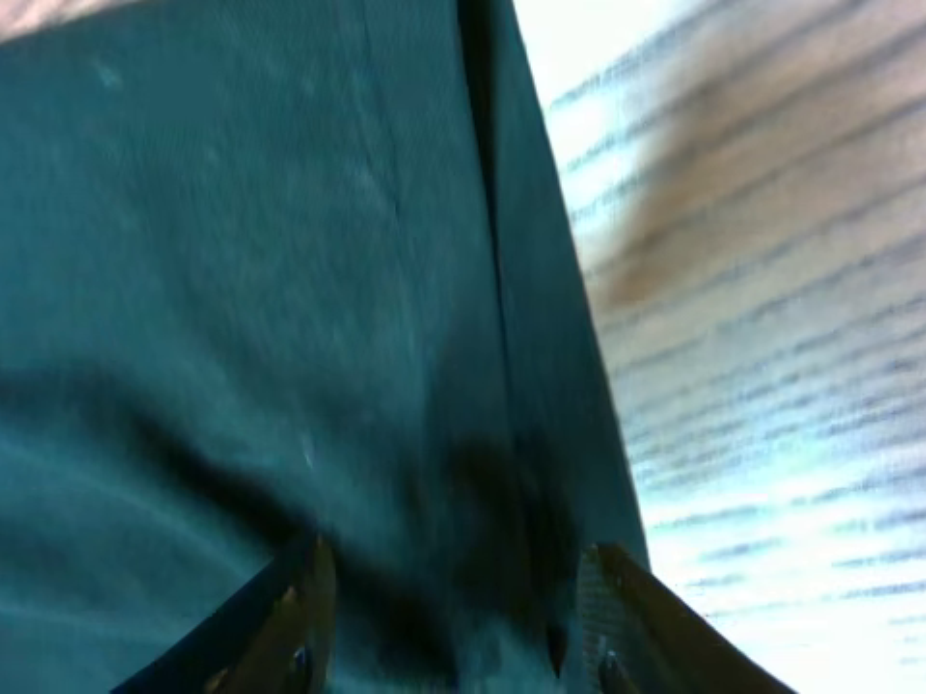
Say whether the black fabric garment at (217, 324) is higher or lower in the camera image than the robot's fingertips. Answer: Higher.
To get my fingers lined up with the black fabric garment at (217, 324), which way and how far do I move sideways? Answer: Left by 5.4 centimetres.
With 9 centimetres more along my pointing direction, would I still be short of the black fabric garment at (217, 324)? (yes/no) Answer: No.
